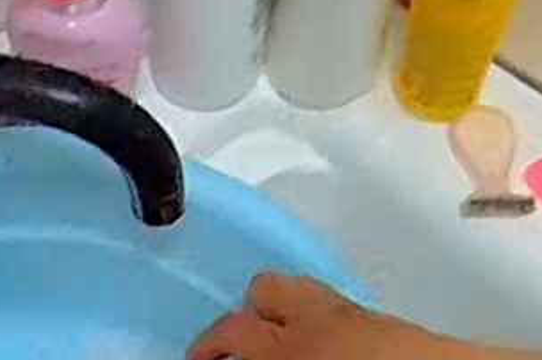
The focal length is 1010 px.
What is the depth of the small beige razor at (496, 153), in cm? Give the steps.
Opposite edges: (481, 104), (502, 217)
Real size across the line of sight: about 7.1 cm
Size in the image = sqrt((502 - 481)^2 + (217 - 104)^2) = 115 px
Distance from the camera = focal length * real size / size in the image = 1010 * 7.1 / 115 = 62.4 cm
